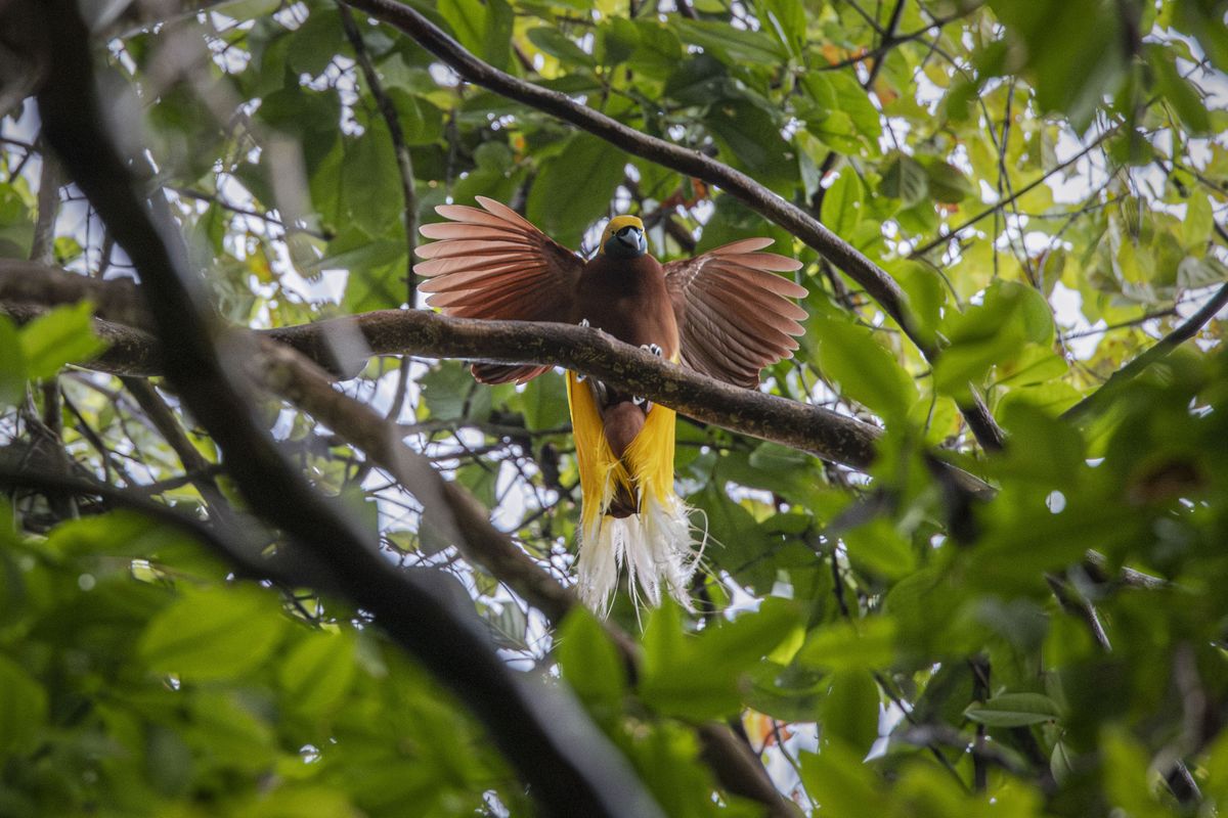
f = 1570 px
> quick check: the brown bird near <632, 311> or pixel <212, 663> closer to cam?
Pixel <212, 663> is nearer.
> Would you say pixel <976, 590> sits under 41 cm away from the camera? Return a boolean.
false
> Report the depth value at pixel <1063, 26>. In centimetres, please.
About 90.7 cm.
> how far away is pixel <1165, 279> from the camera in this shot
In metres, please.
Roughly 1.877 m.
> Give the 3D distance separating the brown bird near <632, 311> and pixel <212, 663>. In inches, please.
I'd say 40.5 in.
